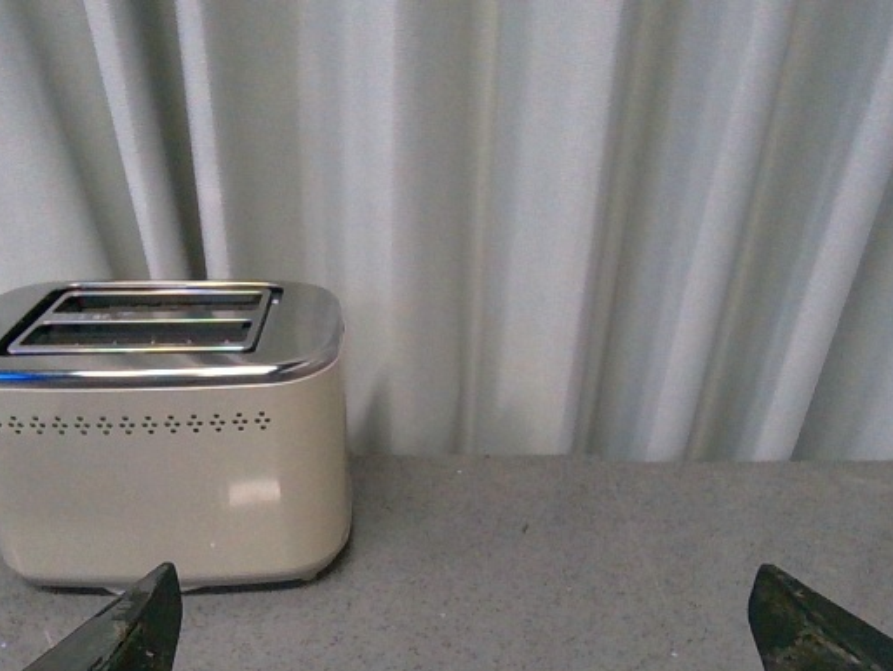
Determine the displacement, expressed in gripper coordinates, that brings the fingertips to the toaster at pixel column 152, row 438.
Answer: 0.155m to the left, 0.146m down, 0.282m forward
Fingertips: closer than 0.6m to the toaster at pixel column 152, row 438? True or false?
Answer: true
